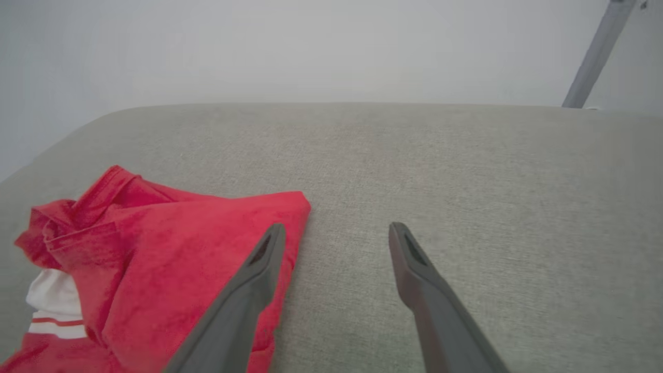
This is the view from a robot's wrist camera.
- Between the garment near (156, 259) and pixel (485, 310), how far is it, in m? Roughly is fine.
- About 0.22 m.
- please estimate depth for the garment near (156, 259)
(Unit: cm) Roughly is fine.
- 17 cm or so.
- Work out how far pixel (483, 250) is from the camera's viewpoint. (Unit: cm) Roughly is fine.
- Pixel (483, 250) sits about 19 cm away.
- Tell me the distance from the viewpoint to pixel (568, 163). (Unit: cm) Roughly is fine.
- About 24 cm.
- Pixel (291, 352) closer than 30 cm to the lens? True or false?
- True
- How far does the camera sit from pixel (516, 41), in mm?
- I'd estimate 462 mm.
